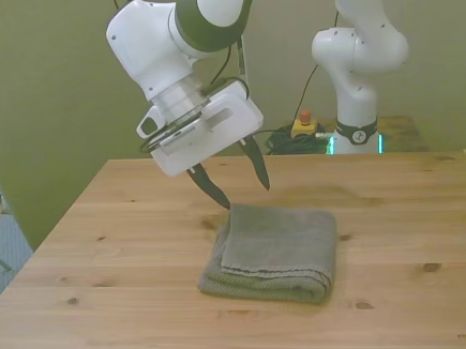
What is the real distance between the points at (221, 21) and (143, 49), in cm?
12.8
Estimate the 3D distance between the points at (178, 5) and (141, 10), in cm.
8.0
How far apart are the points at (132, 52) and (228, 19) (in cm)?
15.3
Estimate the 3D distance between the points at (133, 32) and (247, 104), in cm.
19.1
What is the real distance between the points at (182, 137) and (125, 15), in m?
0.196
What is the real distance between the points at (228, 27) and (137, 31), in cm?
13.7
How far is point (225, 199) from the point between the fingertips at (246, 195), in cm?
4.2
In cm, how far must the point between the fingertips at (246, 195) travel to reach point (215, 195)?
5.4
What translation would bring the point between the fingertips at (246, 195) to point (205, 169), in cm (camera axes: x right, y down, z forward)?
-7.2, -4.5, -0.6
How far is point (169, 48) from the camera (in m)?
0.634
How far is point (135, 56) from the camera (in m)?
0.615
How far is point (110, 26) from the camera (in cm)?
60.8
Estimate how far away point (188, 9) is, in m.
0.566
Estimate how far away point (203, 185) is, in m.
0.737
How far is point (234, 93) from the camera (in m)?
0.647
